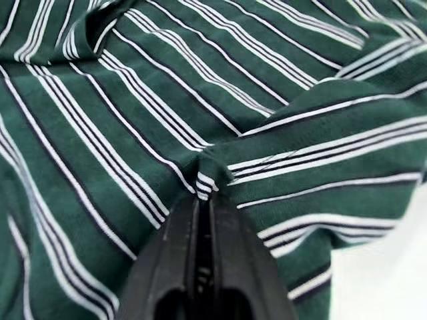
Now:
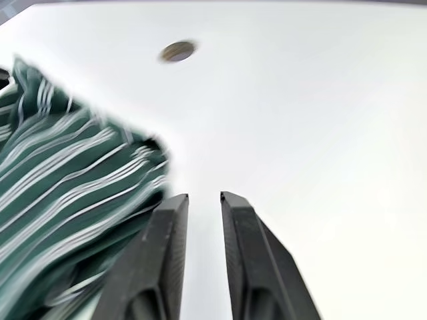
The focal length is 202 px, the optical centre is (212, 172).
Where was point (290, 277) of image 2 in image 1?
on the gripper
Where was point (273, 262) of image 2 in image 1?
on the gripper
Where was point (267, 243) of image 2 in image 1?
on the gripper
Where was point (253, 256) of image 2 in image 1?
on the gripper
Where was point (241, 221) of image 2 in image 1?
on the gripper
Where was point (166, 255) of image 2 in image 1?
on the gripper
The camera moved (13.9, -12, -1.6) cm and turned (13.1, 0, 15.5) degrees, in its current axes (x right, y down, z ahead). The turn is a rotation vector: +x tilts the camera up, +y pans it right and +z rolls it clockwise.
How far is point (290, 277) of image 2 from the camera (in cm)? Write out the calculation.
In image 1: it moves with the camera, so can't triangulate
Estimated depth ≈ 5.8 cm
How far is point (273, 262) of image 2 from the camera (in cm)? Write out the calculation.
In image 1: it moves with the camera, so can't triangulate
Estimated depth ≈ 6.0 cm
